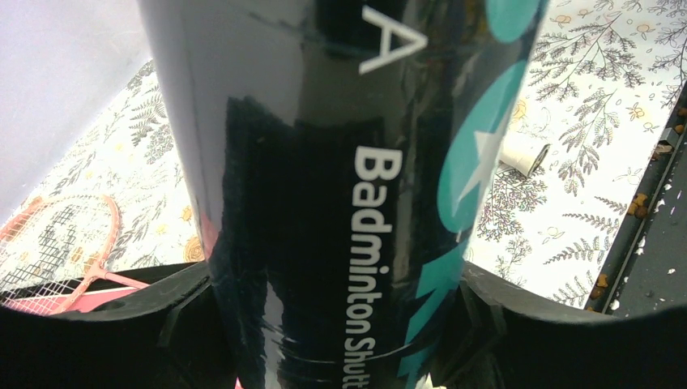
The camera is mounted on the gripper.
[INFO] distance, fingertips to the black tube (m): 0.106
